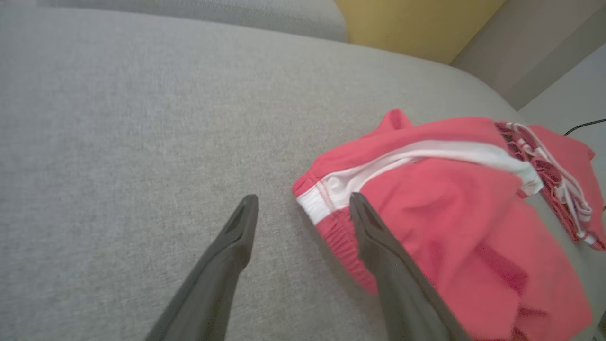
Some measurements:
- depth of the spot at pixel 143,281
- about 4.3 inches
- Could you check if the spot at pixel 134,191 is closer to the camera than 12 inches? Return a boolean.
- true
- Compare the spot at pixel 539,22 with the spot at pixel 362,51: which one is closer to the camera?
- the spot at pixel 362,51
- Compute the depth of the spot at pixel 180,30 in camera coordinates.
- about 9.0 inches
